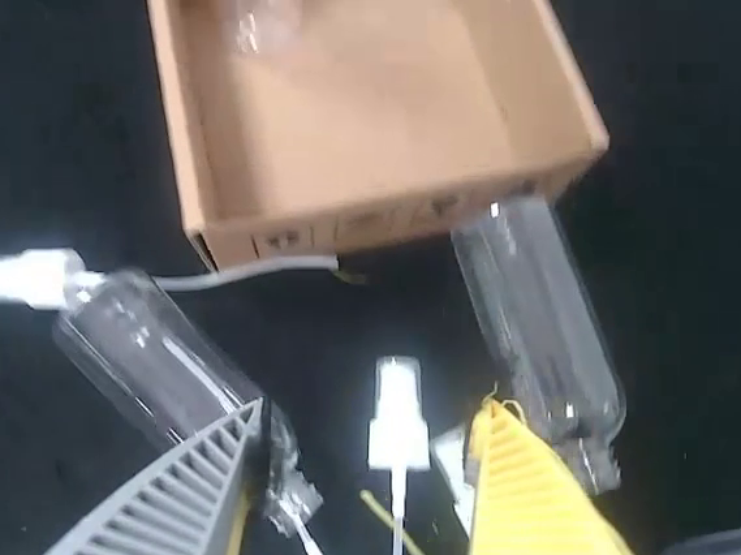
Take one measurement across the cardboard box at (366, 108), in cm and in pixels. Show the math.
True span ≈ 16.1 cm
Opposite edges: (170, 137), (582, 78)
Span in pixels = √((582 − 170)² + (137 − 78)²) = 416 px
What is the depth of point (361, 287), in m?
0.257
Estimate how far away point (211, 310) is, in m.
0.256
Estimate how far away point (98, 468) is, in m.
0.241
